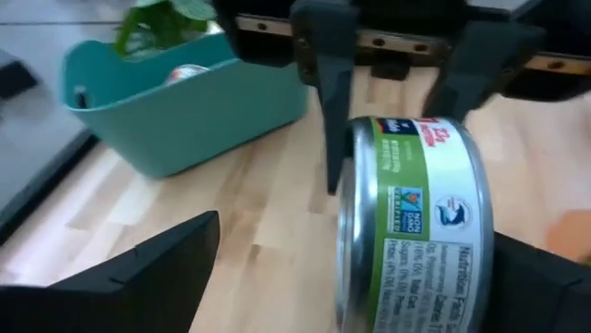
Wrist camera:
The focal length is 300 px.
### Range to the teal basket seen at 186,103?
289 mm.

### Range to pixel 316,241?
284 mm.

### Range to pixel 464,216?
76 mm.

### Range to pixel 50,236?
325 mm.

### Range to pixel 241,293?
259 mm.

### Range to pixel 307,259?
273 mm.

